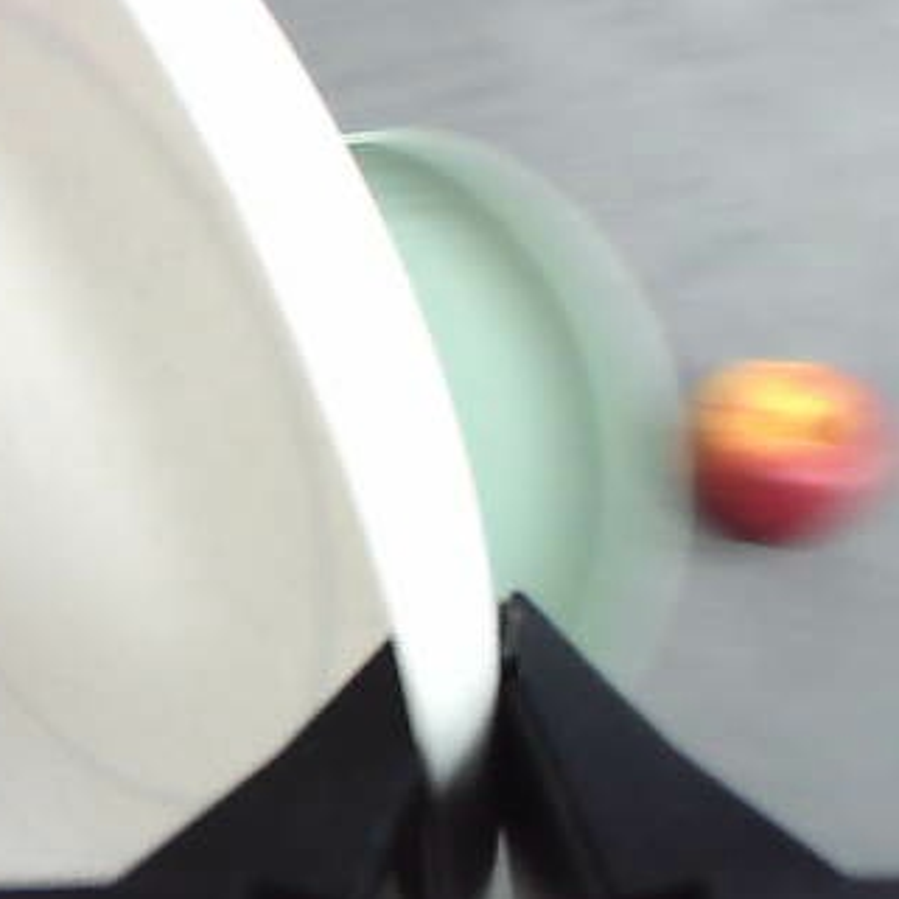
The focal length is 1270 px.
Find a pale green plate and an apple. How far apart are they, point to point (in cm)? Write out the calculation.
Pale green plate: pixel (550, 343), depth ~ 36.9 cm
Apple: pixel (793, 441), depth ~ 49.9 cm
Offset in the image plane ~ 10.9 cm
Depth offset = 49.9 - 36.9 = 13.0 cm
Distance = sqrt(offset in the image plane**2 + depth offset**2) = sqrt(10.9**2 + 13.0**2) = 17.0 cm
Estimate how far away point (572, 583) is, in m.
0.358
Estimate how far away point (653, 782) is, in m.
0.091
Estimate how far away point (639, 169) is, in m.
0.673
